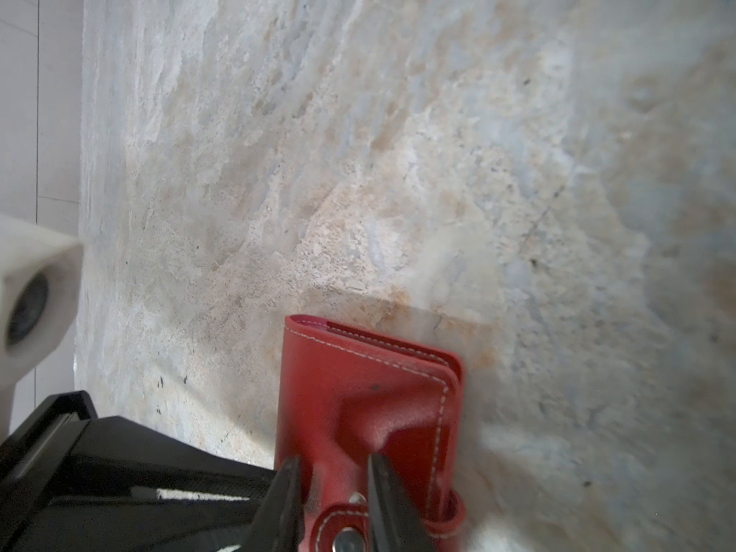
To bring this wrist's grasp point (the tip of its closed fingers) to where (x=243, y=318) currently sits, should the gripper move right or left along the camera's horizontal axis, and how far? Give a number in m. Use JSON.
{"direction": "left", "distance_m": 0.063}

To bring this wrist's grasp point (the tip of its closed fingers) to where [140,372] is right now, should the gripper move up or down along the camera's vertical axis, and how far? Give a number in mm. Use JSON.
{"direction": "down", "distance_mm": 30}

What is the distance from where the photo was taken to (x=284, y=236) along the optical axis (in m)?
0.155

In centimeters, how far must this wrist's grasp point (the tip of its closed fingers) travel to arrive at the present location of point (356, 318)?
5.5

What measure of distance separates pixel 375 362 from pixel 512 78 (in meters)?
0.087

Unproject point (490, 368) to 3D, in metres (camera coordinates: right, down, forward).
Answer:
(0.036, 0.027, 0.096)

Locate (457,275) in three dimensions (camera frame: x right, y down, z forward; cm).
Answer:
(2.8, 0.1, 10.4)

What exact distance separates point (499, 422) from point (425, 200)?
0.229 feet

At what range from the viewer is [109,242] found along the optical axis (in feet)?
1.121

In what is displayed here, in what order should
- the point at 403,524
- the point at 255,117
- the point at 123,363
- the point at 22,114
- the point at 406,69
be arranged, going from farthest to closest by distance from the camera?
the point at 22,114
the point at 123,363
the point at 255,117
the point at 406,69
the point at 403,524

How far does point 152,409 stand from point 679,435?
1.078ft

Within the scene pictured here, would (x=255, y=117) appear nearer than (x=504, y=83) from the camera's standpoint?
No

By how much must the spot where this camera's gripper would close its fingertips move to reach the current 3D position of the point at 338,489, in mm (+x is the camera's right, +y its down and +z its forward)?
(1, 10, 9)

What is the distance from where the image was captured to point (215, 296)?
0.194 m

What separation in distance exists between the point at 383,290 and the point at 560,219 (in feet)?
0.189

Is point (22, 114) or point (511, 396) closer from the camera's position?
point (511, 396)

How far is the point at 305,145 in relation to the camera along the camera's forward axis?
148mm

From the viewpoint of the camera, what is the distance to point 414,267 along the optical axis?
113mm

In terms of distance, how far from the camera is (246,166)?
0.177 meters

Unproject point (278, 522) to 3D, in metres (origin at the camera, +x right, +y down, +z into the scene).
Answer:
(-0.020, 0.051, 0.064)

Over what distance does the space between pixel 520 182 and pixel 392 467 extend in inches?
3.37

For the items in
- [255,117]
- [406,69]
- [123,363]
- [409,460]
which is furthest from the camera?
[123,363]

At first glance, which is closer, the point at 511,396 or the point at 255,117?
the point at 511,396

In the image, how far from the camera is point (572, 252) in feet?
0.286

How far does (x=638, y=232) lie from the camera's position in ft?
0.263

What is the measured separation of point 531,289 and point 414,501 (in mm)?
65

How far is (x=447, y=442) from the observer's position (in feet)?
0.281
